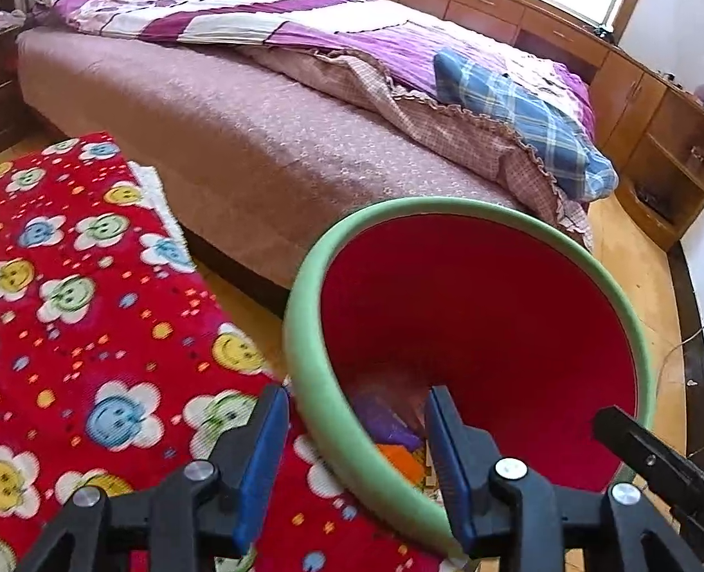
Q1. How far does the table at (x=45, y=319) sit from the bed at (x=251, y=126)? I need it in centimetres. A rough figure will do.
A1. That's roughly 50 cm.

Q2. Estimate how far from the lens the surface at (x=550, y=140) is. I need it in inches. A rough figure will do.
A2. Somewhere near 19 in.

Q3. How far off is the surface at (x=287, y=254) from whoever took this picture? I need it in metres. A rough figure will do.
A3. It's 0.66 m away.

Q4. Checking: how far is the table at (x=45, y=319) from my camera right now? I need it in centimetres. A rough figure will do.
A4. Looks like 17 cm.

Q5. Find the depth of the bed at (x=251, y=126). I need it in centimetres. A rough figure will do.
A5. Its depth is about 59 cm.

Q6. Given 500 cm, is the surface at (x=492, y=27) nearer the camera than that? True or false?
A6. true

